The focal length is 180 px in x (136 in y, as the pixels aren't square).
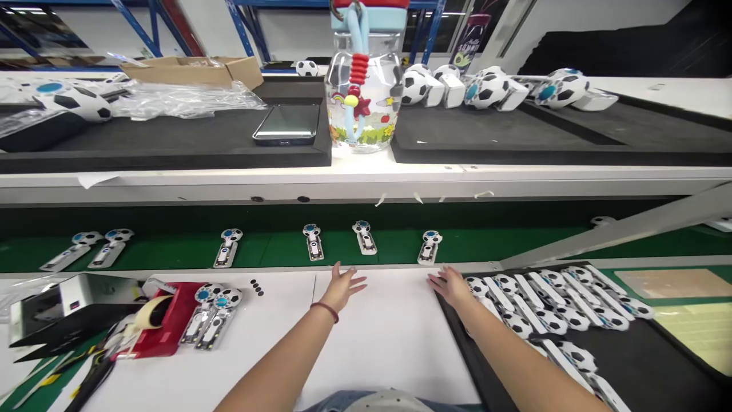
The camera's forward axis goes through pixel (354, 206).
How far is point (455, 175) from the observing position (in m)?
0.215

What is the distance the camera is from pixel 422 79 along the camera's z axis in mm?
320

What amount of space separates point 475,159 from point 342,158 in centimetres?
16.4

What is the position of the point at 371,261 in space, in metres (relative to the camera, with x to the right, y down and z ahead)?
(0.061, 0.259, 0.642)

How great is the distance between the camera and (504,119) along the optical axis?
12.21 inches

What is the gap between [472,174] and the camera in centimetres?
21.6

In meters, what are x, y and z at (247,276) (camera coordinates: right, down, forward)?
(-0.351, 0.305, 0.594)

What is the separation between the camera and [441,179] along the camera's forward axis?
215 mm

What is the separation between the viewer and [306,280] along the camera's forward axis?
580 millimetres

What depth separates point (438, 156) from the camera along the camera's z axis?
218 millimetres

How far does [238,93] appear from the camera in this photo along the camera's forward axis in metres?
0.319

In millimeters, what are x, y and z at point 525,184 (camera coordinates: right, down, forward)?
(238, -41, 250)

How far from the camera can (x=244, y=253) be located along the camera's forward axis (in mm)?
658
